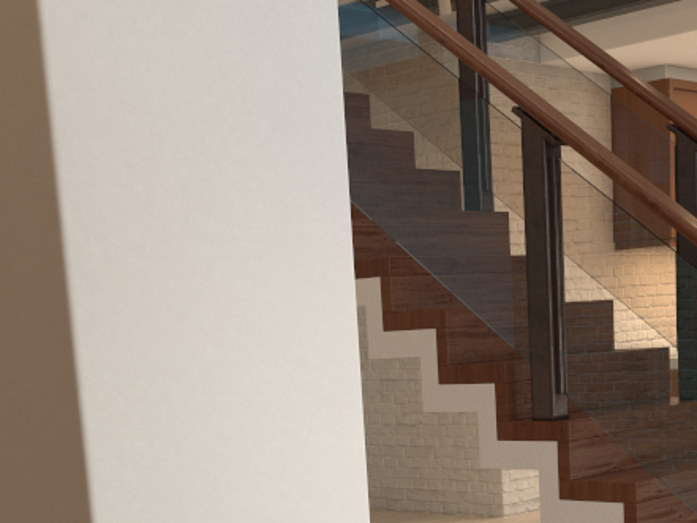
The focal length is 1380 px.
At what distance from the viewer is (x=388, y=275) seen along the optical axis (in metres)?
4.97

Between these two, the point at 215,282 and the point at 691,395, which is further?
the point at 691,395

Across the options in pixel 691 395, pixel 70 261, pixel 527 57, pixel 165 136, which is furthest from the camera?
pixel 527 57

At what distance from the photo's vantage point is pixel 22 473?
1636mm

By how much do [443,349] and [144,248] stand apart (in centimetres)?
322

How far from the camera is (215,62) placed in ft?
5.68

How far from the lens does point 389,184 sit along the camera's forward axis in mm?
5034

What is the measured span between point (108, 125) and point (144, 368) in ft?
0.87

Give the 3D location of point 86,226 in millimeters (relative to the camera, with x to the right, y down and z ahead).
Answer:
(-288, -34, 1578)

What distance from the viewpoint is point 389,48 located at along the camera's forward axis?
5.03 m

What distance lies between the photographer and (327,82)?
6.10 ft

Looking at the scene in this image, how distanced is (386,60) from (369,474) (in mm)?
5035

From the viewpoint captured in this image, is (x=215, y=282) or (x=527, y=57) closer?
(x=215, y=282)

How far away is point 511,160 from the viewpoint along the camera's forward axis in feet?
15.3

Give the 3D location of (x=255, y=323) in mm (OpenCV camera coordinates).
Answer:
(-115, 76, 1738)

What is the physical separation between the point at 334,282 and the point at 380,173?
3.24 meters

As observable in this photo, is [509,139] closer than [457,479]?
Yes

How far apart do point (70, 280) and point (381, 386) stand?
8018 millimetres

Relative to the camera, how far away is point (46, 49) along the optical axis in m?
1.57

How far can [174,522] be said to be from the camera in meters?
1.62

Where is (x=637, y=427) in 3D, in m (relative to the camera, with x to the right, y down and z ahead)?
(0.90, 0.50, 4.28)

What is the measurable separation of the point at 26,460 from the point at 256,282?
356mm

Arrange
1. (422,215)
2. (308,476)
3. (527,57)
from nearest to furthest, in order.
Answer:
(308,476) < (422,215) < (527,57)
